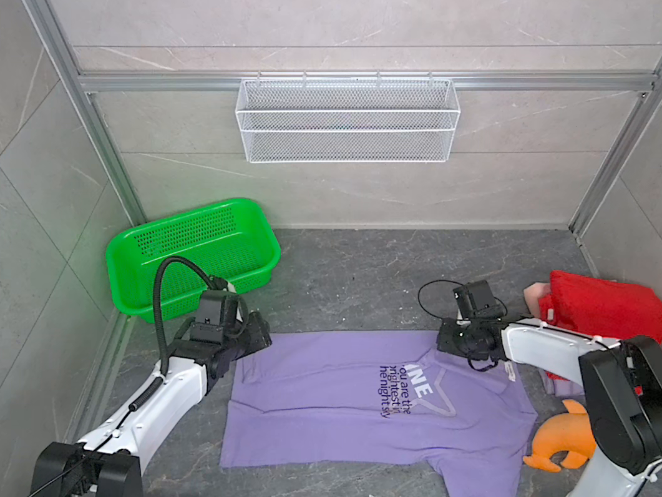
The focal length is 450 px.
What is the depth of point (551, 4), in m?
0.837
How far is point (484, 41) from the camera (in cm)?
89.0
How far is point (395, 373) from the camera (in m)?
0.955
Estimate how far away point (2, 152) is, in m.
0.754
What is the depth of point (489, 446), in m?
0.864
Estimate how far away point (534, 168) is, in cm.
112.0
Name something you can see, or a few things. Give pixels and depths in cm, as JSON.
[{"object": "pink folded t-shirt", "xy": [533, 293], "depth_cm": 107.3}]
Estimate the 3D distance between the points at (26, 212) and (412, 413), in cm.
81.0
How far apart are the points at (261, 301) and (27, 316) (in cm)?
46.0
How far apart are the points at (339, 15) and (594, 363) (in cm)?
72.6
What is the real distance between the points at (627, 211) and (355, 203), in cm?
65.0
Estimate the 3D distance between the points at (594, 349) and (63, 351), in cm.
94.8
